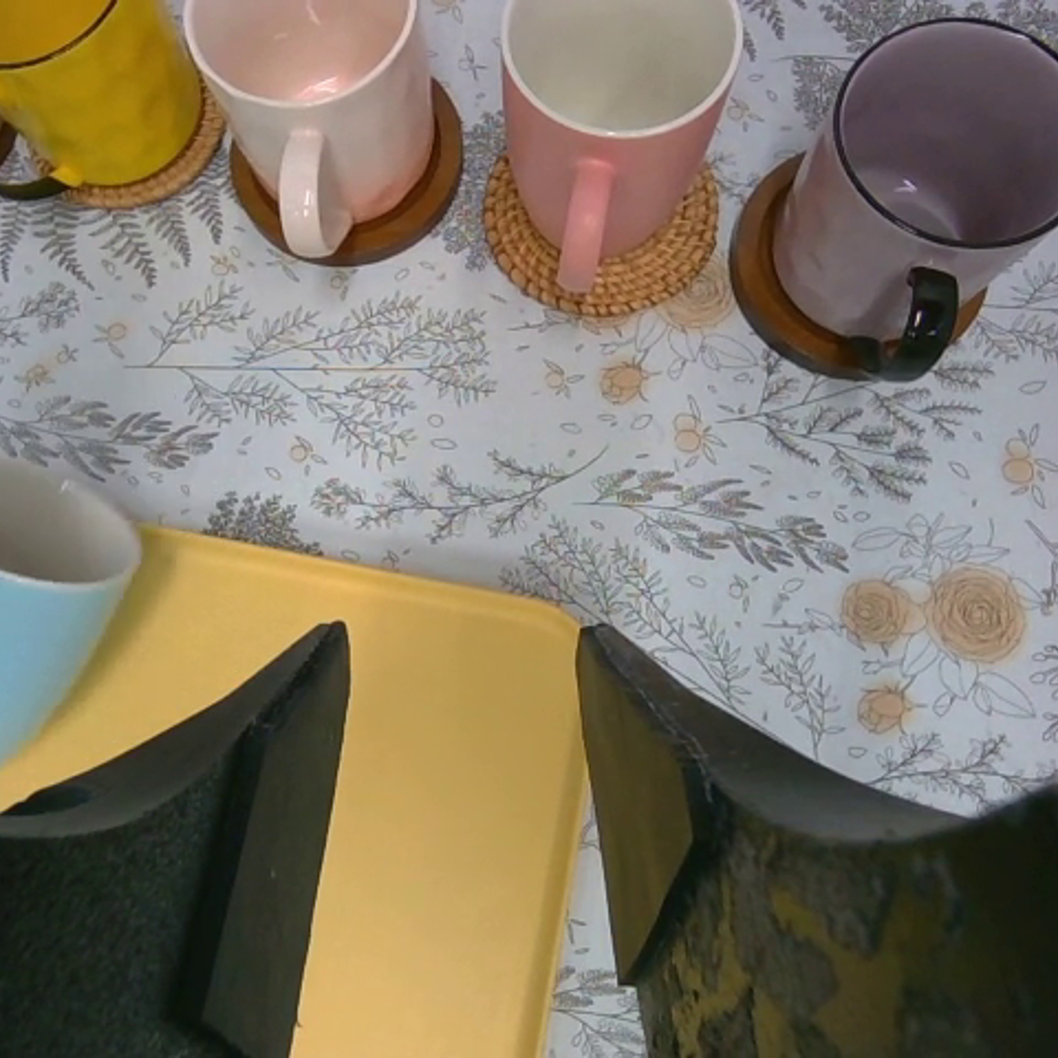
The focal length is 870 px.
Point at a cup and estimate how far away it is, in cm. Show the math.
Location: (314, 54)
Endpoints: (232, 128), (433, 128)
Size in pixels = 433 − 232 = 201 px
Real size ≈ 8.3 cm
Depth = focal length × real size ÷ size in pixels = 870 × 8.3 ÷ 201 = 35.9 cm
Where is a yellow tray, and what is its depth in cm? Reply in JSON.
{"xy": [461, 787], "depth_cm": 34.5}
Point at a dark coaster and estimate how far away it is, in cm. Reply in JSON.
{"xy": [814, 347], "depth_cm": 36.4}
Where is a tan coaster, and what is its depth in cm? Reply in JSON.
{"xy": [662, 265], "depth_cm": 38.2}
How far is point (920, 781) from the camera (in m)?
0.338
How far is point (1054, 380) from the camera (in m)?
0.367
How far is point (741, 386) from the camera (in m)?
0.375
